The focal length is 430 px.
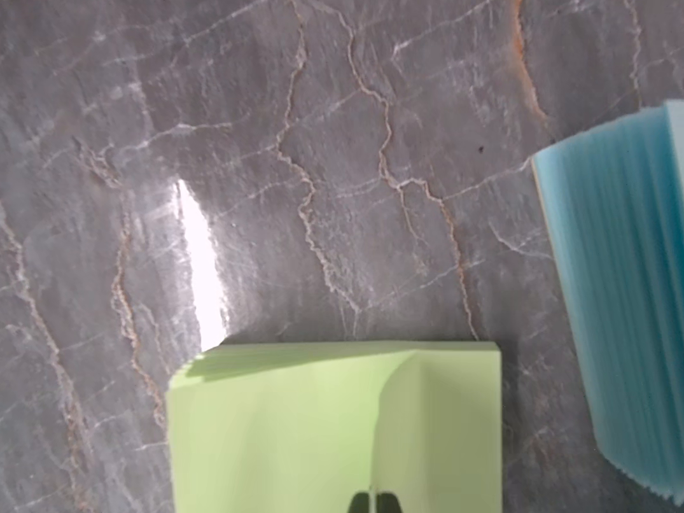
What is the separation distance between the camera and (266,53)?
12.1 cm

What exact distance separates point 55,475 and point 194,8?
0.131 meters

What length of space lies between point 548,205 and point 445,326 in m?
0.041

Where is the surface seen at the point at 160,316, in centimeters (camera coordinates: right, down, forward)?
(-5.1, 1.6, 12.6)

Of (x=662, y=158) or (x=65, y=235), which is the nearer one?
(x=662, y=158)

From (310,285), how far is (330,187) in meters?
0.026

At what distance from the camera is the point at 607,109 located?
0.112 meters

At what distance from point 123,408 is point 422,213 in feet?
0.331

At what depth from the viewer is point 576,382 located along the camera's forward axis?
114 mm

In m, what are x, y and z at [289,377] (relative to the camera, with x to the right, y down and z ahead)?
(-0.013, 0.029, 0.111)

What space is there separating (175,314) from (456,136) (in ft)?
0.299

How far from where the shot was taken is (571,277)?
0.367 feet

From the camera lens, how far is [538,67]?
0.113 meters

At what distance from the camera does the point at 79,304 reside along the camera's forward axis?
5.04 inches

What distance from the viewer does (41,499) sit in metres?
0.131

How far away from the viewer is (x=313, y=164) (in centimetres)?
12.0

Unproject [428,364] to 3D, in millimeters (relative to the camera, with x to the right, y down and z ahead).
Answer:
(23, 26, 111)

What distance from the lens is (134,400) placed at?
0.418 ft

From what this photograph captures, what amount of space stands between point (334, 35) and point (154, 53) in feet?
0.163
